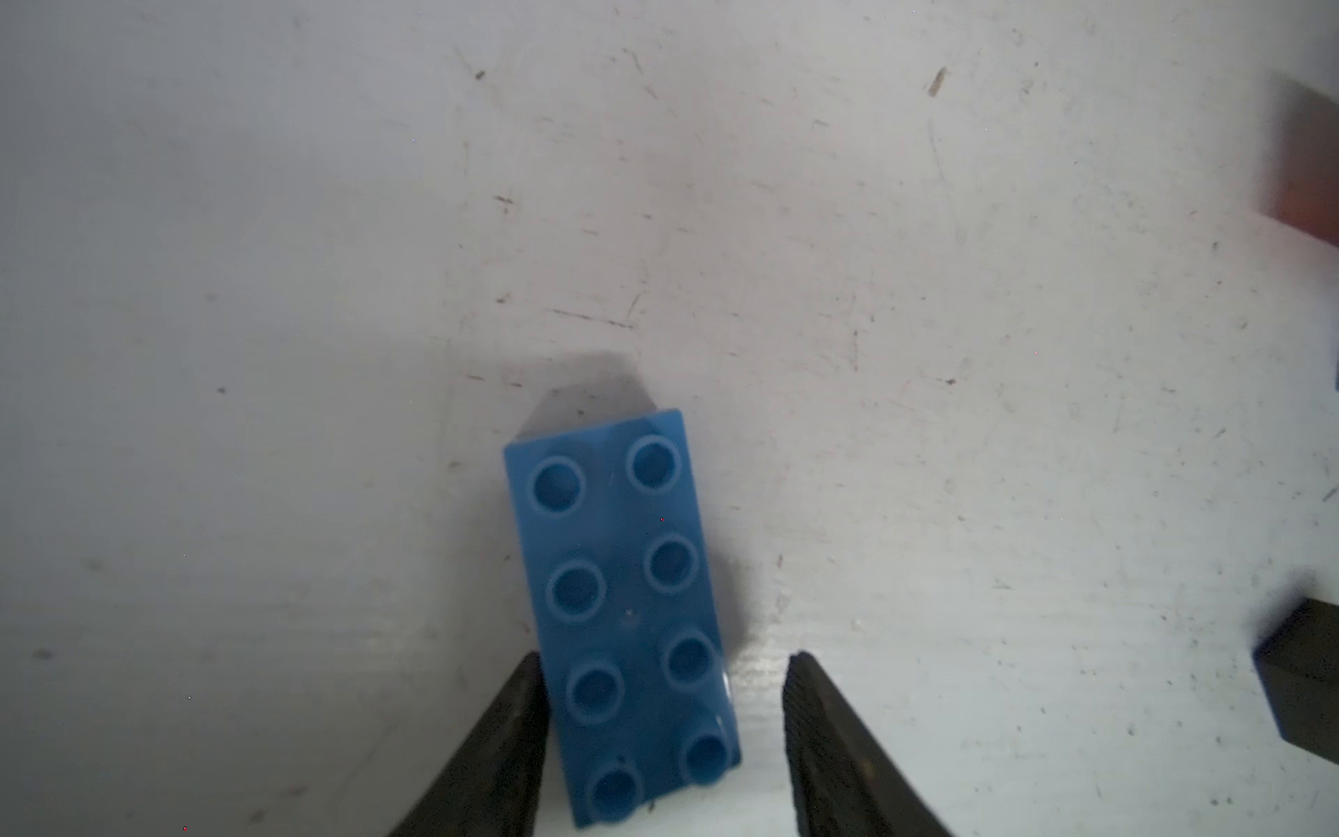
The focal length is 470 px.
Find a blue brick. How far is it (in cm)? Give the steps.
Position in the image: (602, 483)
Opposite edges: (538, 634), (712, 602)
Size in the image = sqrt((712 - 538)**2 + (634 - 602)**2) = 177 px
True size ~ 3.0 cm
Depth = focal length * true size / size in the image = 470 * 3.0 / 177 = 8.0 cm
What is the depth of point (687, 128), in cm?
10.2
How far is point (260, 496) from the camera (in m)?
0.084
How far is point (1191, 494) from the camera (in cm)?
13.8
